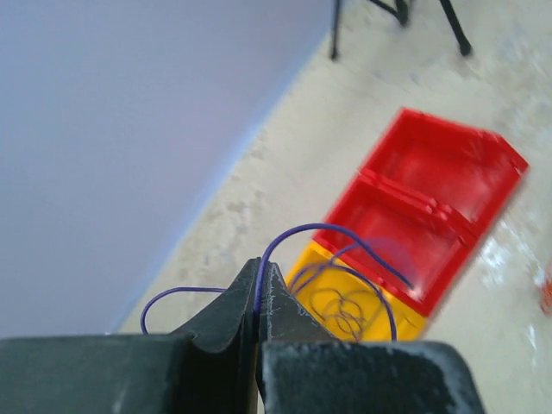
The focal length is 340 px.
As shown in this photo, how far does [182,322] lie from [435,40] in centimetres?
71.4

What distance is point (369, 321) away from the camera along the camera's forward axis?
484mm

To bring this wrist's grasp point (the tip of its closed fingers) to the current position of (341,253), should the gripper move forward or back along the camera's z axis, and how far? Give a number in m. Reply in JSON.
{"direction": "forward", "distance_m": 0.316}

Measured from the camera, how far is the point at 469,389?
31 millimetres

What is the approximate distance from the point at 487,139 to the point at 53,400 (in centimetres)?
50.2

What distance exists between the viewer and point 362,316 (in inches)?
19.33

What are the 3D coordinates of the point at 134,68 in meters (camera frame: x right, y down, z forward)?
(-0.248, -0.239, 0.563)

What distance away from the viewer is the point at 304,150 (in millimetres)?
664

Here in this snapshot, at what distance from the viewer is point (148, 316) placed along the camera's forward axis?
2.294 feet

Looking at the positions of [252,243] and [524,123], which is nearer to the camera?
[524,123]

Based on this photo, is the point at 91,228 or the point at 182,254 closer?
the point at 91,228

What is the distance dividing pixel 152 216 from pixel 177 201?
6.0 cm

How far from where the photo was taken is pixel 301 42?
75.6 centimetres

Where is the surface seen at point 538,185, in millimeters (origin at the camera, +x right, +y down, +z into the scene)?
(347, -33, 448)

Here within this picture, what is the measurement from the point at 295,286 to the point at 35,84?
0.48m

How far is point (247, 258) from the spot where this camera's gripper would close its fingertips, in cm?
49.1

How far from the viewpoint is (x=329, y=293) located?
0.53 meters

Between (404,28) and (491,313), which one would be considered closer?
(491,313)

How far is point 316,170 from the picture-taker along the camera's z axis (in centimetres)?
63.3

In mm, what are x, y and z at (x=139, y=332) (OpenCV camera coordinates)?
(-296, 255, 695)

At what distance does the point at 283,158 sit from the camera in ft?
2.24

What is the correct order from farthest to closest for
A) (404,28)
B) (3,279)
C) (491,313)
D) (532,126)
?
(404,28), (3,279), (532,126), (491,313)

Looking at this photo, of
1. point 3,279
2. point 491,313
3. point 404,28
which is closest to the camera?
point 491,313

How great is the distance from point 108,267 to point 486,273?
0.67 meters

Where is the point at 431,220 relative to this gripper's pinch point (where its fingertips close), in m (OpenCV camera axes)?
(0.208, -0.010, 0.296)

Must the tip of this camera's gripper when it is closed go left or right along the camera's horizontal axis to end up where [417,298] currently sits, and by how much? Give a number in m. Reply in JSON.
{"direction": "right", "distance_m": 0.181}

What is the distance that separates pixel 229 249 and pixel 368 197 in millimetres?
288
